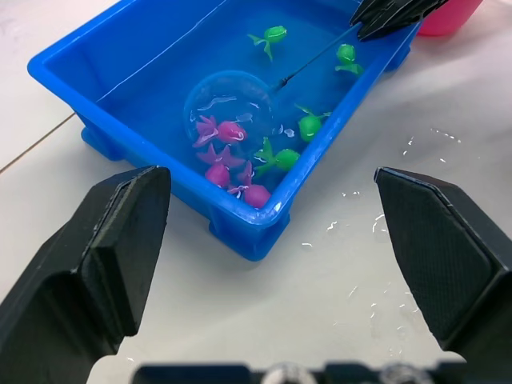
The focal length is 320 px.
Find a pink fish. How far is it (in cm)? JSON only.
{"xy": [228, 132], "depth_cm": 24.1}
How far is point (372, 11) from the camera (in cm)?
23.4
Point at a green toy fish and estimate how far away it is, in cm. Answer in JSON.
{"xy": [346, 54], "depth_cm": 28.2}
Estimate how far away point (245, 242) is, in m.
0.217
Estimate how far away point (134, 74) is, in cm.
28.3
